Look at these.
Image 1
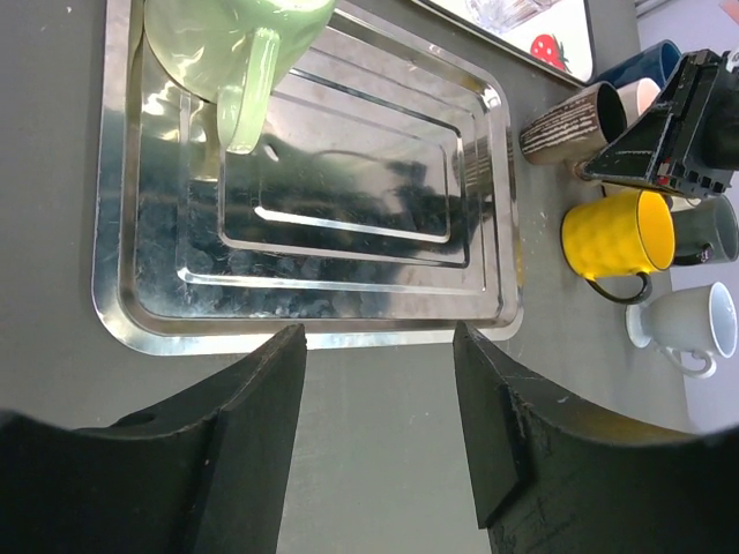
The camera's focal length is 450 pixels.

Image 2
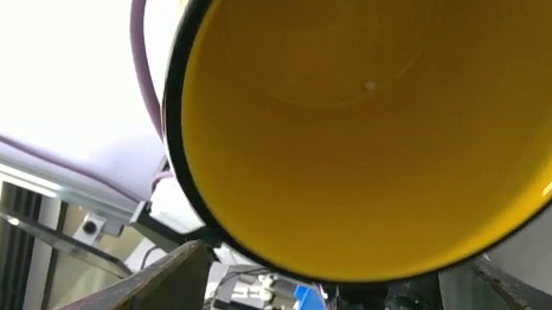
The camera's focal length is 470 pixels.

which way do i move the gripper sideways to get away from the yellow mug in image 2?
left
